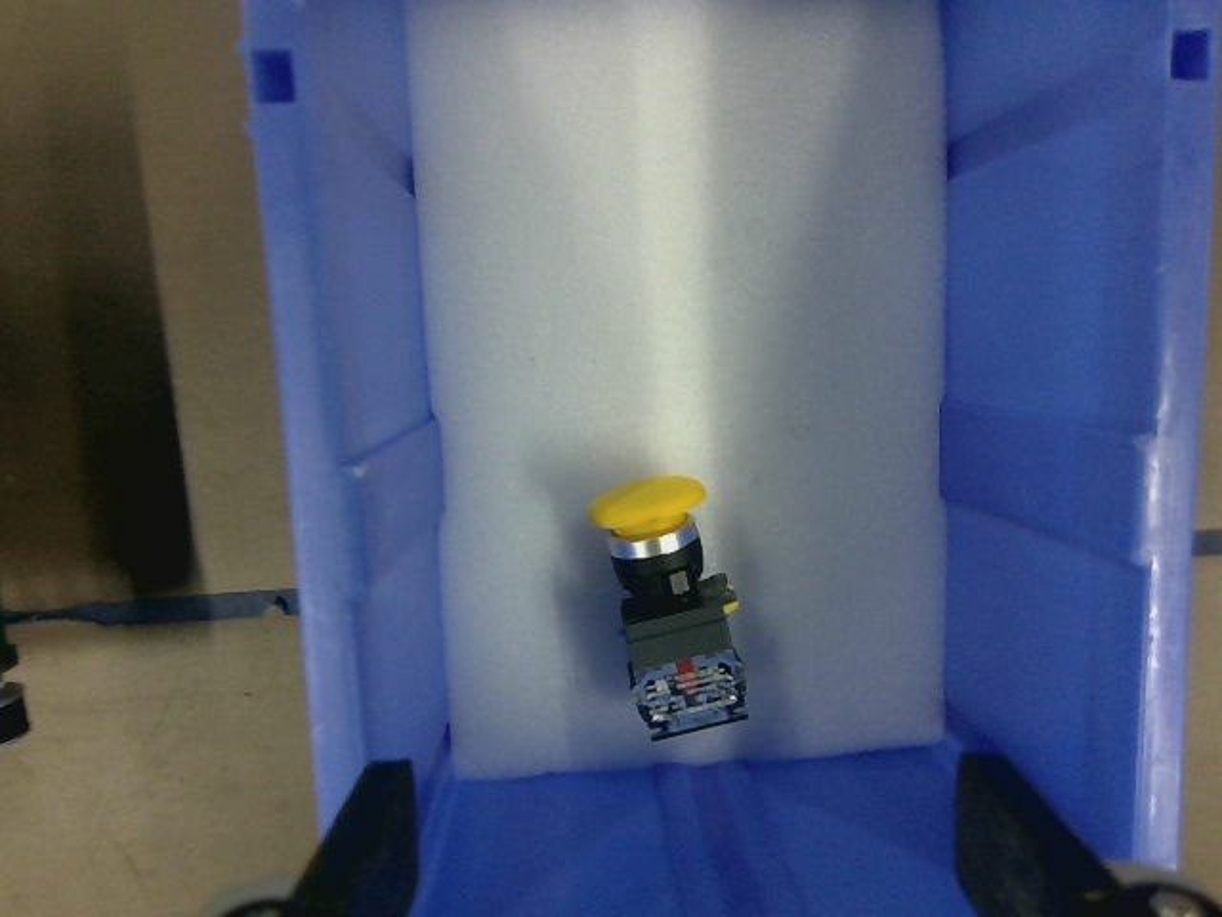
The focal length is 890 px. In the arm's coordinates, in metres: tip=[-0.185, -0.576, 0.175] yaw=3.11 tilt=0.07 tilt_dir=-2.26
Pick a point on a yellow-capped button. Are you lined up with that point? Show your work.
Yellow-capped button: at (669, 602)
Where the gripper would land: (638, 625)
Gap right in the image ≈ 0.010 m
Gap up in the image ≈ 0.006 m
Image right, in the arm's axes = (cos(yaw), sin(yaw)) = (cos(3.11), sin(3.11)) = (-1.000, 0.032)
Image up, in the arm's axes = (-sin(yaw), cos(yaw)) = (-0.032, -1.000)
Move = gap right × image right + gap up × image up = 0.010 × (-1.000, 0.032) + 0.006 × (-0.032, -1.000) = (-0.010, -0.006) m
Target = tip + move = (-0.185, -0.576) + (-0.010, -0.006) = (-0.195, -0.582) m
Length of the move = √((-0.010)² + (-0.006)²) = 0.012 m
Lined up (within 0.02 m)? 0.012 < 0.02, so yes
